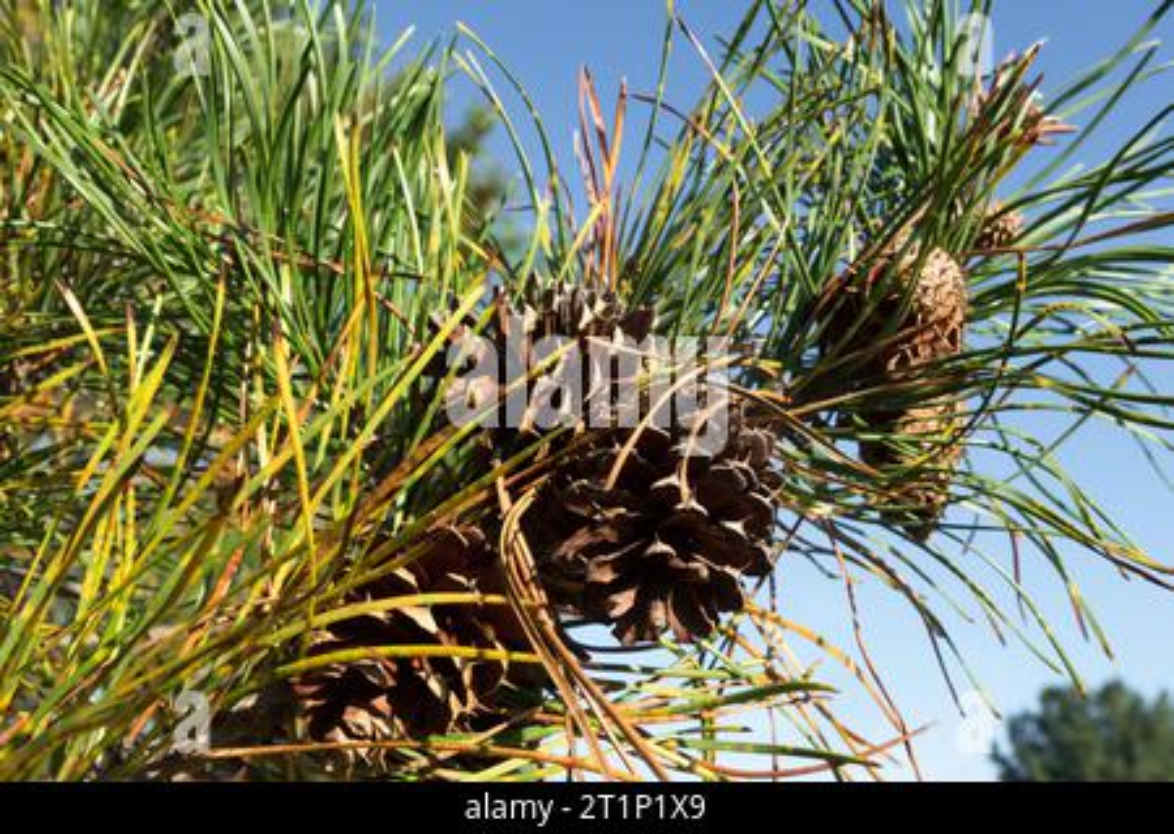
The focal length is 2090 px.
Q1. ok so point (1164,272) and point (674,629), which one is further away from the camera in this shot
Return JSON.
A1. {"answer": "point (1164,272)"}

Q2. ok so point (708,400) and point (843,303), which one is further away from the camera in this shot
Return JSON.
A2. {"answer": "point (843,303)"}

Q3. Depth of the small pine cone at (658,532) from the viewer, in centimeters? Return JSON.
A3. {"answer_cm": 47.3}

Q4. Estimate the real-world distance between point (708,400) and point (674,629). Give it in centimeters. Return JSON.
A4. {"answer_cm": 5.2}

